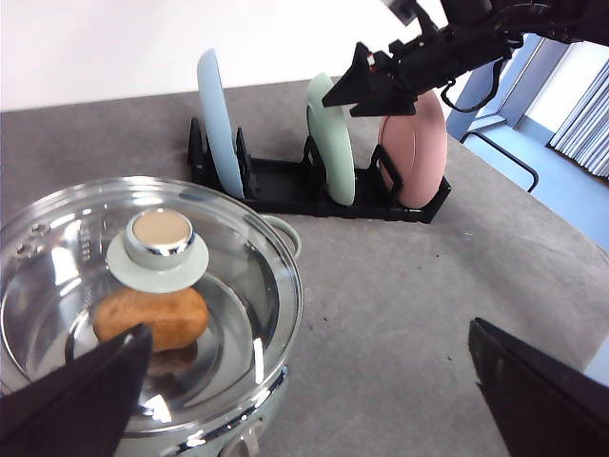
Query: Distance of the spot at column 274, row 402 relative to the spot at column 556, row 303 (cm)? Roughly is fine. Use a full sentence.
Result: From the spot at column 556, row 303 to the spot at column 274, row 402 it is 55 centimeters.
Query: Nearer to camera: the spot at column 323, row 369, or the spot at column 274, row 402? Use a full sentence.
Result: In the depth comparison of the spot at column 323, row 369 and the spot at column 274, row 402, the closer one is the spot at column 274, row 402.
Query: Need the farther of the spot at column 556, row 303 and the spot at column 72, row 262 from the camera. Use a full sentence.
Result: Measured from the camera, the farther of the spot at column 556, row 303 and the spot at column 72, row 262 is the spot at column 556, row 303.
